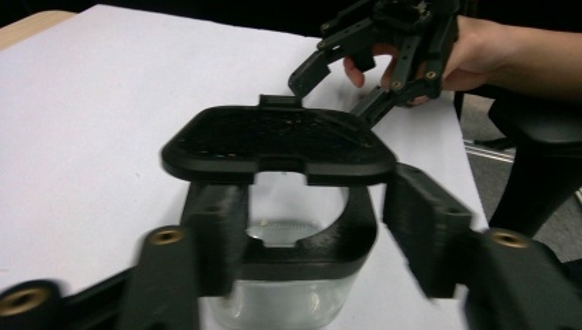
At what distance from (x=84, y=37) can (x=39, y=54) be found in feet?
0.178

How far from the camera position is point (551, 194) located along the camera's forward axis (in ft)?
1.195

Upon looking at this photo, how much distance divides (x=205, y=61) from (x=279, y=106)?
0.240 meters

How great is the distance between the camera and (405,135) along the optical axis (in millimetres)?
280

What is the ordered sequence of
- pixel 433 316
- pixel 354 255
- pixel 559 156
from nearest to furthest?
pixel 354 255, pixel 433 316, pixel 559 156

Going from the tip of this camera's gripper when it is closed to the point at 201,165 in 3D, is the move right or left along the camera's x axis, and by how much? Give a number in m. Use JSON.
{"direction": "left", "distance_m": 0.035}

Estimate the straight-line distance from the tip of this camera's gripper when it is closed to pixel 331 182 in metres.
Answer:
0.027

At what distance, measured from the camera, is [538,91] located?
29.3 centimetres

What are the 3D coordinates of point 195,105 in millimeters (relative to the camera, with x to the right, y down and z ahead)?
(-93, -58, 290)

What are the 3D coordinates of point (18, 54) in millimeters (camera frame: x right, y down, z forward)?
(-305, -124, 331)

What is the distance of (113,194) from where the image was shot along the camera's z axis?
8.38 inches

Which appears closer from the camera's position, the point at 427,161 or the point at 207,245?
the point at 207,245

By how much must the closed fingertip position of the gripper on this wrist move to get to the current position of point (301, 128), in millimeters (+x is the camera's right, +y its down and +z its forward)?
(-6, -21, -1)

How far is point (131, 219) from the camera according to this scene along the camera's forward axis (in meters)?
0.200

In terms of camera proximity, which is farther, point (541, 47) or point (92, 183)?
point (541, 47)

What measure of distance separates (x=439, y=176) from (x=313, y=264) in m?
0.186

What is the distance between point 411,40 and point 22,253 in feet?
0.940

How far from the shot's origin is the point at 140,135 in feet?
0.841

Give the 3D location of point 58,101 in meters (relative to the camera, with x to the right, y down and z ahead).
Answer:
(-0.221, -0.061, 0.280)

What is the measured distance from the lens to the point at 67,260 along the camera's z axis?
0.178 metres

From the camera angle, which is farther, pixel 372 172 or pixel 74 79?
pixel 74 79

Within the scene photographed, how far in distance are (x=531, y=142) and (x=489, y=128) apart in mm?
1286

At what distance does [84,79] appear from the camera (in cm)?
30.8

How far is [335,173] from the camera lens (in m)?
0.085

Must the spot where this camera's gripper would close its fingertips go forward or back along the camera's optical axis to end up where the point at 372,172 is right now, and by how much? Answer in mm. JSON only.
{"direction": "back", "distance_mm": 27}

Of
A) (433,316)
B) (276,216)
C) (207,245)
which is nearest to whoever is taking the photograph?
(207,245)

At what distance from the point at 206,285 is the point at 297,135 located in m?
0.055
